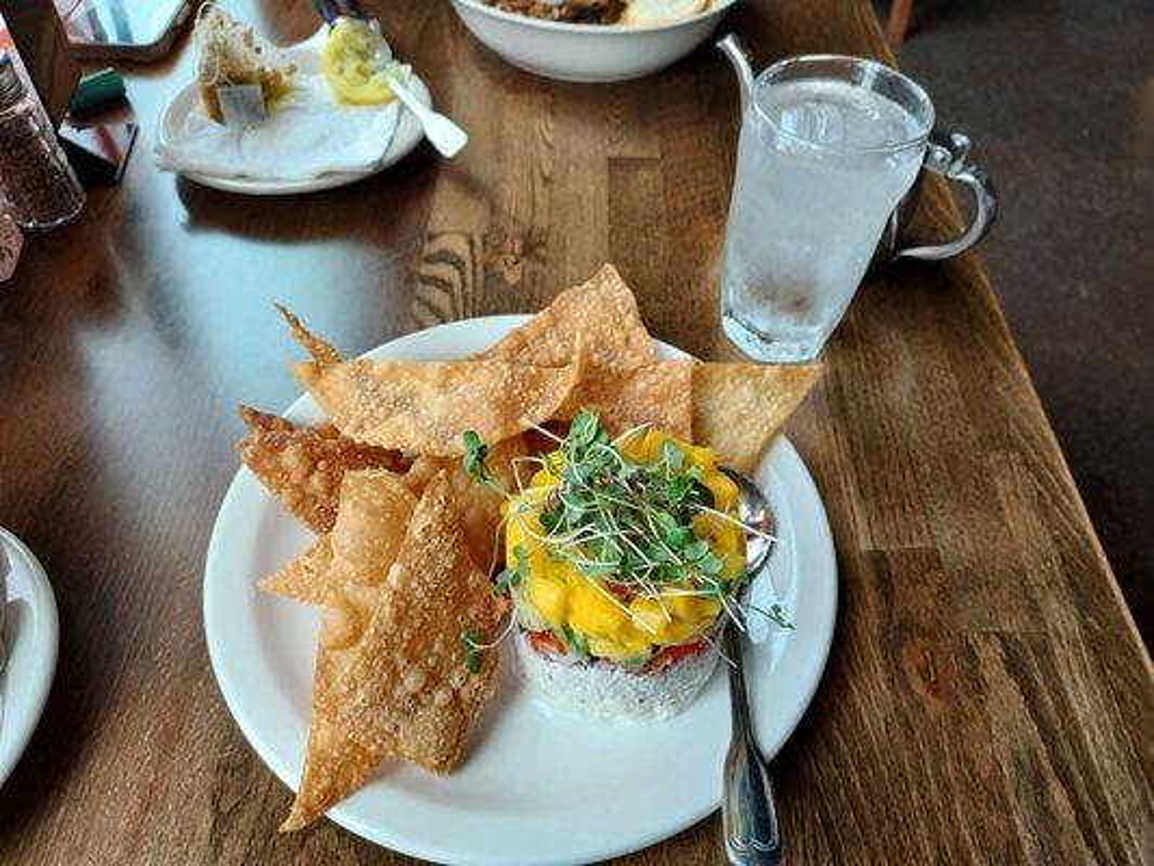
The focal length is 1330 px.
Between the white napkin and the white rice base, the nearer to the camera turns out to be the white rice base.
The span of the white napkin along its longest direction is 143 mm.
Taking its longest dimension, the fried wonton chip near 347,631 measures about 140 mm.
